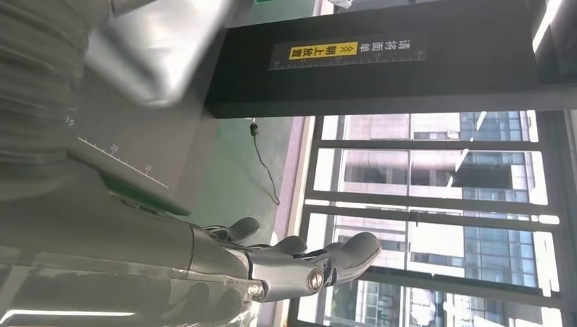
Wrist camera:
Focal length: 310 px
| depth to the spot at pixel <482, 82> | 27.1cm |
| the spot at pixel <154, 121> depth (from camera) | 31.4cm |
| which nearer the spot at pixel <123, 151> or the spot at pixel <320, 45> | the spot at pixel <123, 151> |
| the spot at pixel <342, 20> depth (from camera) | 35.2cm |
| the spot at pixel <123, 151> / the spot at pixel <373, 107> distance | 24.1cm |
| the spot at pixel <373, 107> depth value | 31.3cm |
